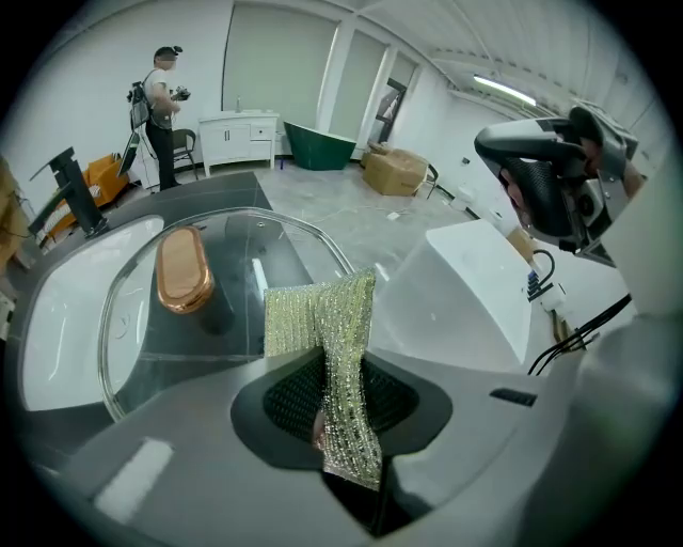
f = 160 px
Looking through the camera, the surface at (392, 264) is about 1.43 m away.
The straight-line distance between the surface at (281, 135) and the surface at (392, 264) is 2.70 m.
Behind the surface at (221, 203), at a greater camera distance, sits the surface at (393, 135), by 2.86 m.
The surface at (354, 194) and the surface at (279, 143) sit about 1.64 m from each other.
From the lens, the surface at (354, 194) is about 2.12 m away.
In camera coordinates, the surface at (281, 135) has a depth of 2.11 m.
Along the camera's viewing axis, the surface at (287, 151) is 2.39 m out.
